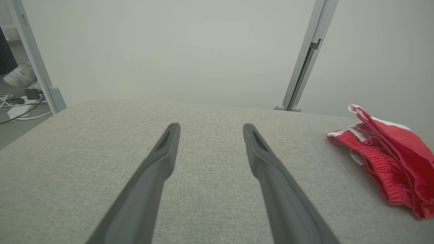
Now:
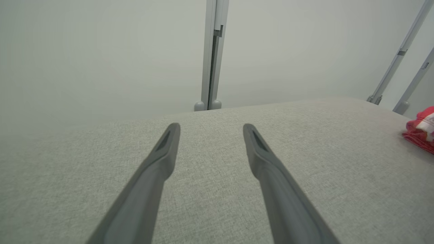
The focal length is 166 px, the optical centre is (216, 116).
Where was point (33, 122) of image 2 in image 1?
[158, 97]
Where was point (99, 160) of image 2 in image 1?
[234, 126]
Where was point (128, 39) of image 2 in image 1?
[238, 46]
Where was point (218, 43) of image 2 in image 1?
[313, 54]
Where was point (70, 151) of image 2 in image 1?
[213, 117]
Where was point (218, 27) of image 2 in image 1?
[315, 41]
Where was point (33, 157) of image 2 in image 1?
[193, 115]
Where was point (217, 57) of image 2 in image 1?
[308, 66]
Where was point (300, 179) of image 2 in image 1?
hidden
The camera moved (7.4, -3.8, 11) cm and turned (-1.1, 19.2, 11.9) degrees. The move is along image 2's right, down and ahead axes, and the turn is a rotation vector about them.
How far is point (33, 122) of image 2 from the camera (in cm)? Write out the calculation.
In image 1: (158, 97)
Lens distortion: too large to triangulate
Depth by eye: about 46.1 cm
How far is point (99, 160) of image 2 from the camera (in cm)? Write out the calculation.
In image 1: (234, 126)
Lens distortion: small
Without the rotation = (234, 126) rotated by (1.1, -19.2, -11.9) degrees = (179, 125)
Parallax in x = 179 - 99 = 80 px
Pixels from centre = 179 - 216 = -37 px
Depth = (focal length * move right - pixels from centre * move ahead) / parallax = (166 * 7.4 - (-37) * 11) / 80 = (1228.4 - (-407)) / 80 = 1635.4 / 80 = 20.4 cm
